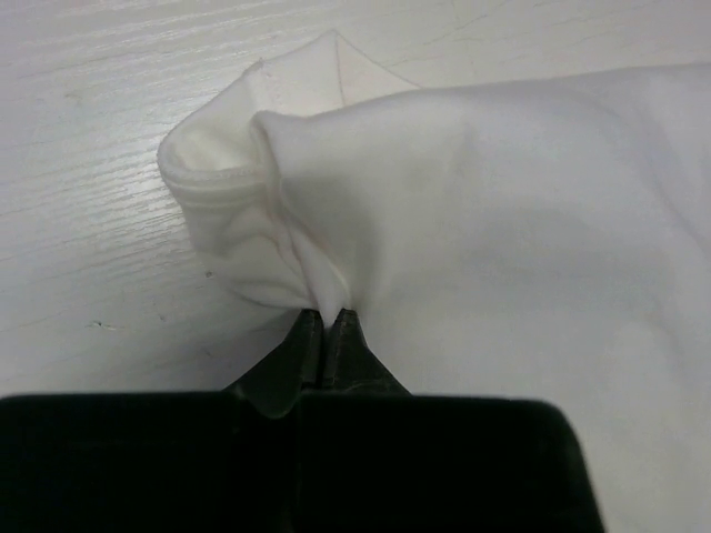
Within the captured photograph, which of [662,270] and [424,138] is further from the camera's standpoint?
[662,270]

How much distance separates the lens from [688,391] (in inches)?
7.09

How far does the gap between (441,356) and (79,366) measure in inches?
4.71

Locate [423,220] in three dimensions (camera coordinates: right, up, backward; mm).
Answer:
(26, 17, -148)

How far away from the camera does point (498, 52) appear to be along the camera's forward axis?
0.507 feet

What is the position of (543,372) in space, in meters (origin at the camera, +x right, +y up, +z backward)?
(0.075, -0.039, -0.165)

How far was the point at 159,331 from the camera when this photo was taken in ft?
0.457

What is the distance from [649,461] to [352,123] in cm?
18.1

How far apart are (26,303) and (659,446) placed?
9.47 inches

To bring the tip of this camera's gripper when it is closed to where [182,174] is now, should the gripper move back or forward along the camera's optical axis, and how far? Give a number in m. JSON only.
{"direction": "back", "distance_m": 0.019}

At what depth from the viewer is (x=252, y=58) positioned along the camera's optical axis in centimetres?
13.6

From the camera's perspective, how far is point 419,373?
0.510 ft

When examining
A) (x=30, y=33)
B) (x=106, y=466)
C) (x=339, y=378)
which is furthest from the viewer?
(x=30, y=33)

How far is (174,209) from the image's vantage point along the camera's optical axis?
0.446 ft

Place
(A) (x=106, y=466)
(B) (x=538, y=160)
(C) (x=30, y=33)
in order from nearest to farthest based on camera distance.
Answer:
(A) (x=106, y=466) < (C) (x=30, y=33) < (B) (x=538, y=160)

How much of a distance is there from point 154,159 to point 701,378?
0.746ft

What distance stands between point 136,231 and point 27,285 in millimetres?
35

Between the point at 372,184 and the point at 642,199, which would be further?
the point at 642,199

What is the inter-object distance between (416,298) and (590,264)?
0.069m

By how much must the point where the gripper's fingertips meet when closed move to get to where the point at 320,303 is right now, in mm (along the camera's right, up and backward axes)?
(-3, 6, 10)

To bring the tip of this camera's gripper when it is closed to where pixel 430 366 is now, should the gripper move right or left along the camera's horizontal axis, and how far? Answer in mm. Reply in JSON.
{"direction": "right", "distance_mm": 35}

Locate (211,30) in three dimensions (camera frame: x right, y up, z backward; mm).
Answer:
(-42, 74, -133)

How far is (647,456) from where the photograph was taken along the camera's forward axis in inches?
7.04

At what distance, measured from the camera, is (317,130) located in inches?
5.25

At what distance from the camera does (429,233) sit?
0.149 metres

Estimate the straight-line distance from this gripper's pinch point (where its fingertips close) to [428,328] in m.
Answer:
0.035
